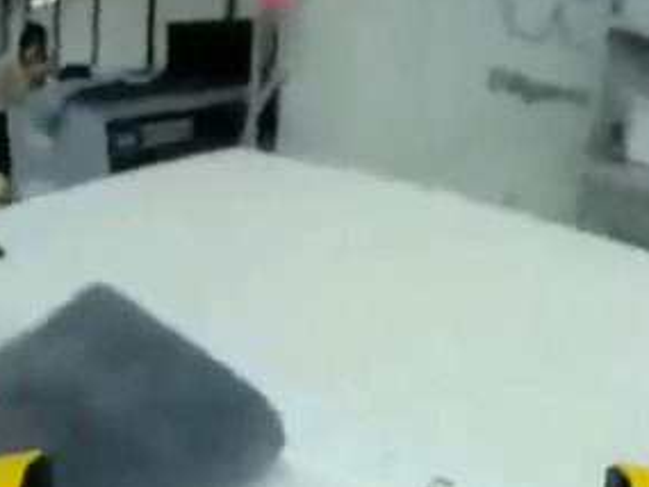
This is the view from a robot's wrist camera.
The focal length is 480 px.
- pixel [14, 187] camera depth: 242.4 cm
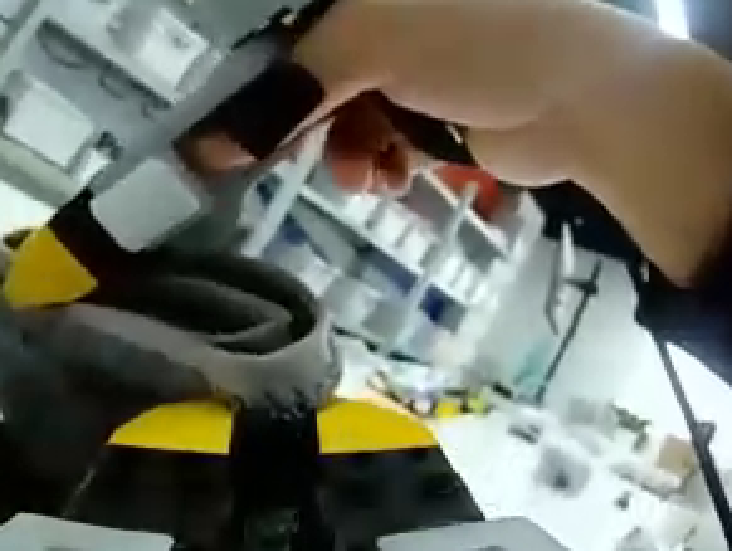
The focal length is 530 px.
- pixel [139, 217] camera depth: 12.5 cm
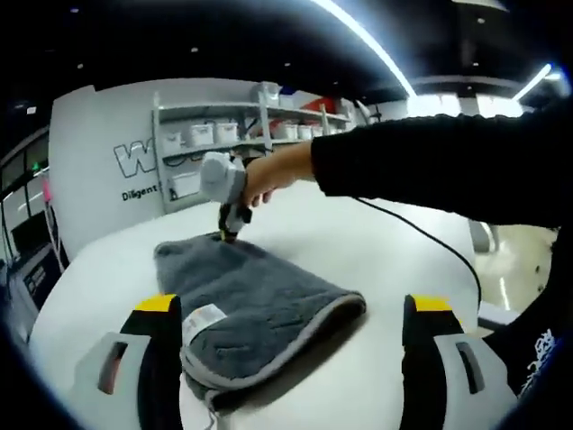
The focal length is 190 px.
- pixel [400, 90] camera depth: 386.5 cm
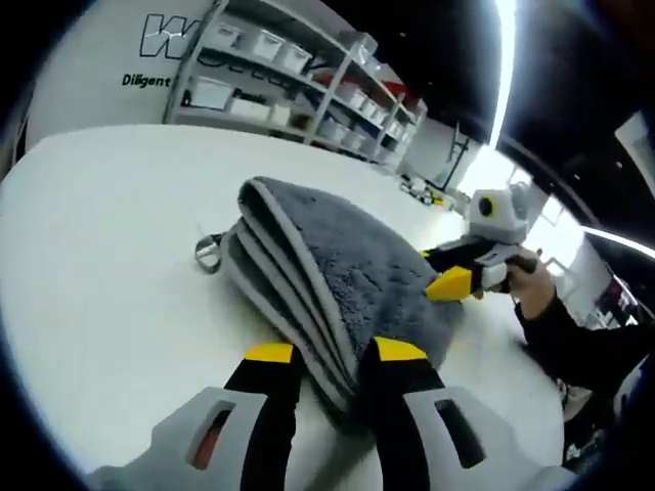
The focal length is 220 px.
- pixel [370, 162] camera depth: 394.2 cm
